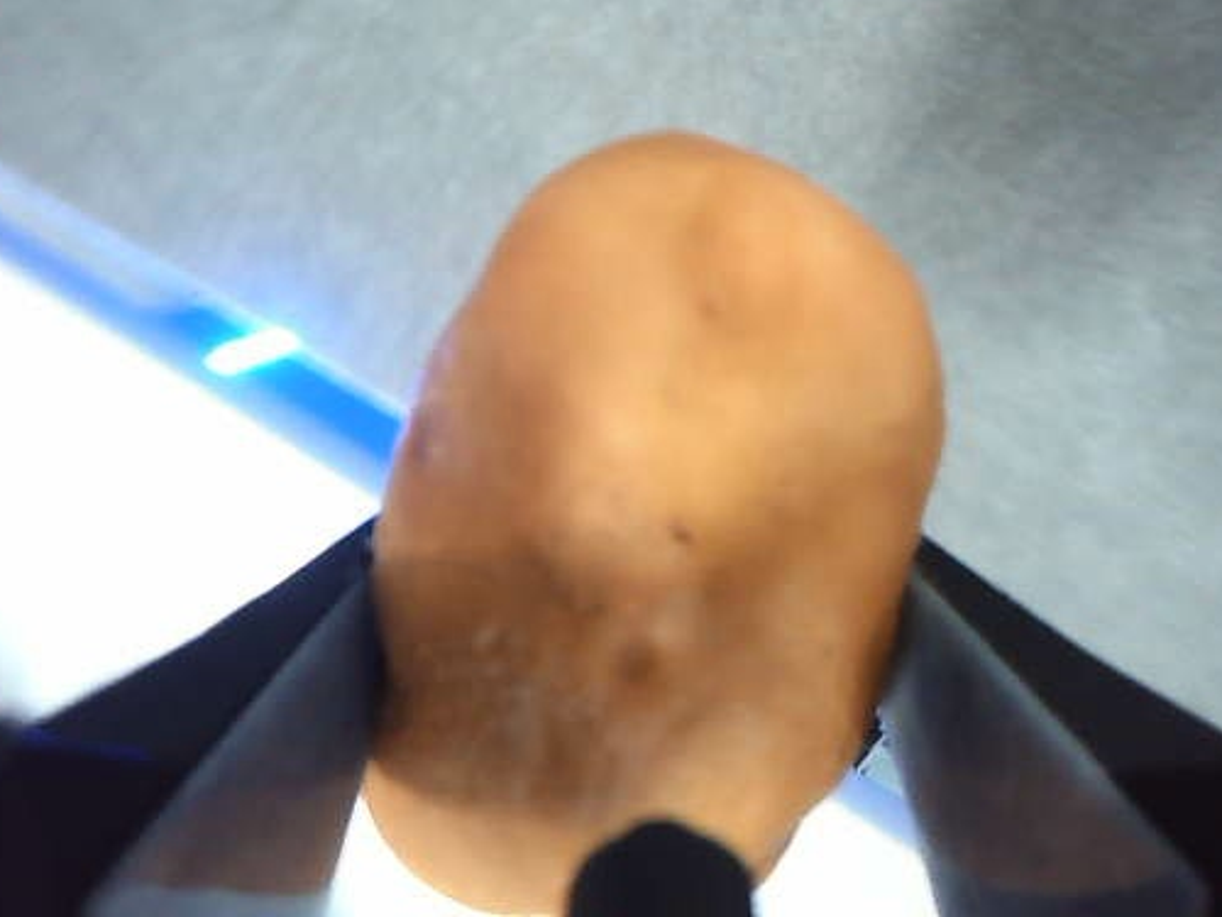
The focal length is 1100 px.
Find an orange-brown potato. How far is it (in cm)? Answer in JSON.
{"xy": [673, 441], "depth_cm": 9.4}
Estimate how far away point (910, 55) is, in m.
0.265
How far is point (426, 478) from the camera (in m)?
0.101
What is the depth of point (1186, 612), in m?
0.290
